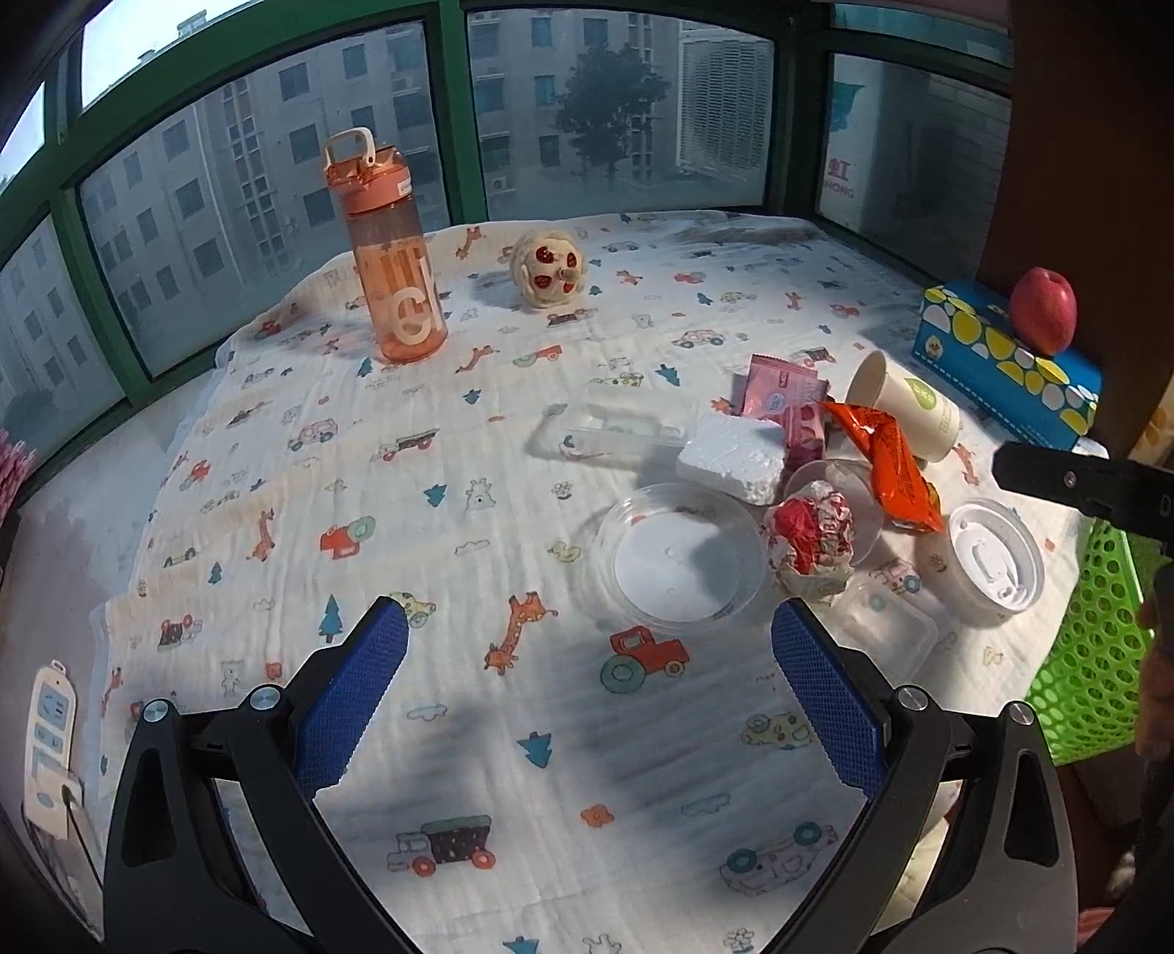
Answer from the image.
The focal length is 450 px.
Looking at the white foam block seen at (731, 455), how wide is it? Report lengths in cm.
~6.4 centimetres.
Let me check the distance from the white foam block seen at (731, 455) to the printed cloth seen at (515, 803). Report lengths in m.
~0.226 metres.
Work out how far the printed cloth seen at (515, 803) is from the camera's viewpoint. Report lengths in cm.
~16.5 centimetres.
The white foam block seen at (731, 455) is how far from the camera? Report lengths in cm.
~26.7 centimetres.
